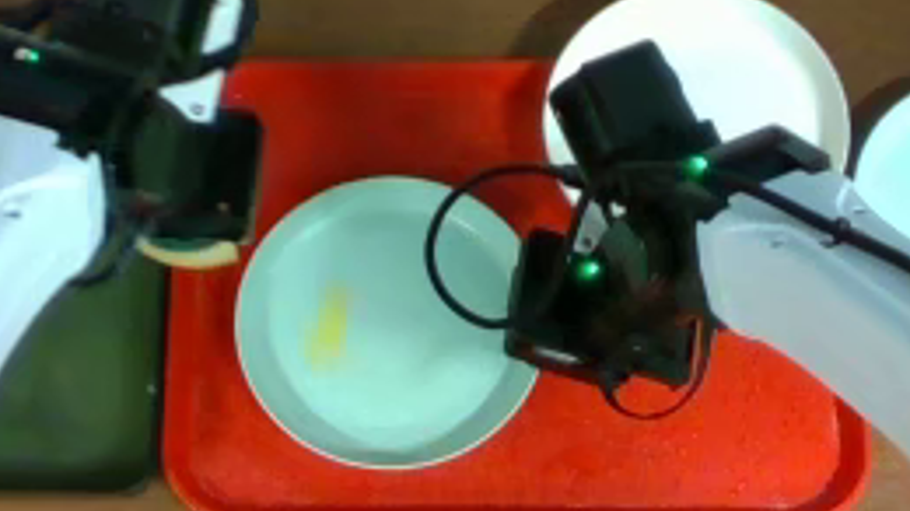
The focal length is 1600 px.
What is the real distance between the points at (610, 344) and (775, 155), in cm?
17.1
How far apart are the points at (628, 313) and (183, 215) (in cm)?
22.0
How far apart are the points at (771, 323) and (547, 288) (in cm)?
21.2
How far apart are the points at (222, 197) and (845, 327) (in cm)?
31.6
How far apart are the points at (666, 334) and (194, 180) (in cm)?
24.3
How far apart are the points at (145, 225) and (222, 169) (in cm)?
4.6
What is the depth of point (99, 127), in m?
0.57
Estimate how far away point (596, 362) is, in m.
0.82
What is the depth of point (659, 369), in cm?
83.4
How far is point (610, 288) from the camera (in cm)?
78.9
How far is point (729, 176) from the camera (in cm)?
66.3
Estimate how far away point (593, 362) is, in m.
0.82
